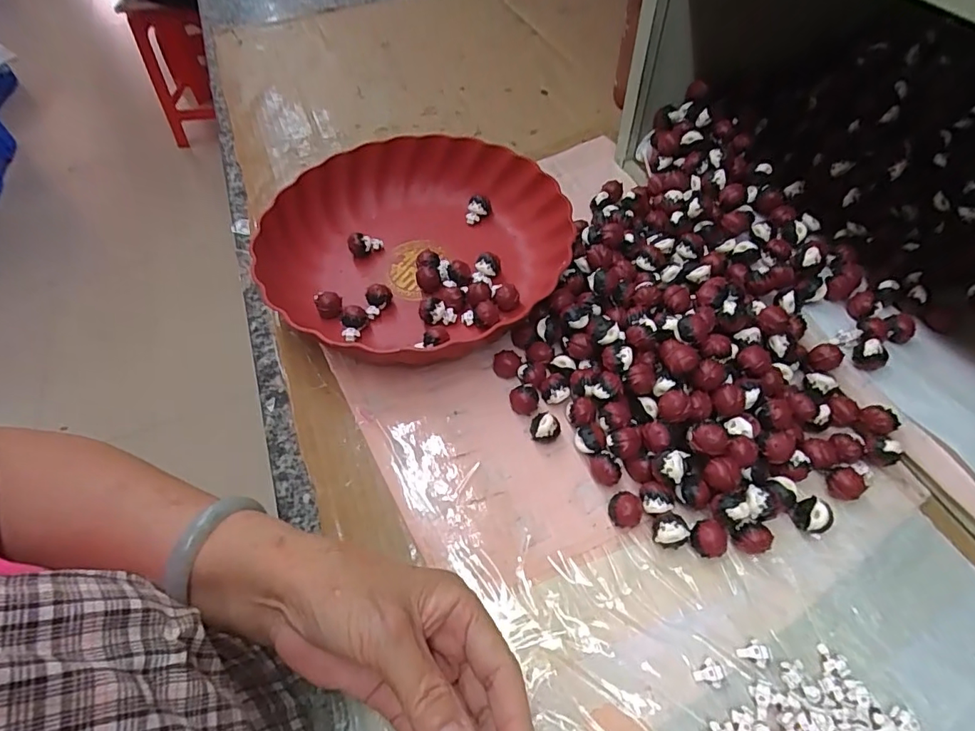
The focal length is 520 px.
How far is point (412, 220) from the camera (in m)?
0.399
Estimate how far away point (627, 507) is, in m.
0.302
